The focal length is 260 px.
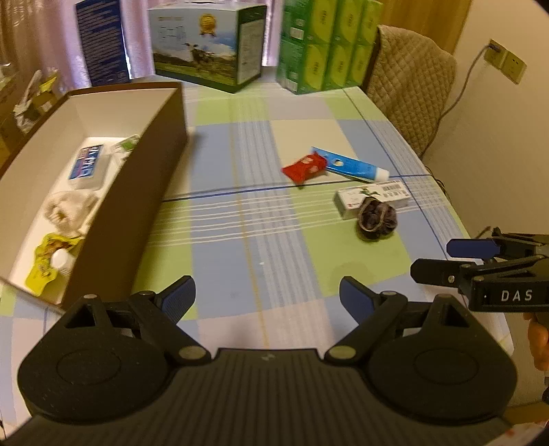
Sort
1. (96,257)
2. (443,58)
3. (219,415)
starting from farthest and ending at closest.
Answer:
1. (443,58)
2. (96,257)
3. (219,415)

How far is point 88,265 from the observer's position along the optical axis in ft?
0.58

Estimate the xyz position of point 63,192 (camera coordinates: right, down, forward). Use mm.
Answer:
(-283, -34, 270)

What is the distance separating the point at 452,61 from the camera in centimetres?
62.5

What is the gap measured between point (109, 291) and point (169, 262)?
92 mm

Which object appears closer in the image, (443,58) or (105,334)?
(105,334)

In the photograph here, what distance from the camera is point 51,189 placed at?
33.4cm

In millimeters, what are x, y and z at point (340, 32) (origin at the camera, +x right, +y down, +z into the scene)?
(166, -422, 457)

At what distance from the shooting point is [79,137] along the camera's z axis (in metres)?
0.39

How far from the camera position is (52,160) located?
1.074ft

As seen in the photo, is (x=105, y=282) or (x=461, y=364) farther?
(x=105, y=282)

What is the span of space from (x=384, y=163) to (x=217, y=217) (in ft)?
1.06

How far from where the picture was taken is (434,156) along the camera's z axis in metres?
0.90

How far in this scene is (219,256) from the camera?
0.31 metres

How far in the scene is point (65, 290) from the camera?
0.476 ft

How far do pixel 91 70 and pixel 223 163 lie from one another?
13.66 inches

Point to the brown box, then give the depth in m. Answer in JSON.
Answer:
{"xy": [137, 192], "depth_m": 0.266}

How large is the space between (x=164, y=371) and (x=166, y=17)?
66.1cm
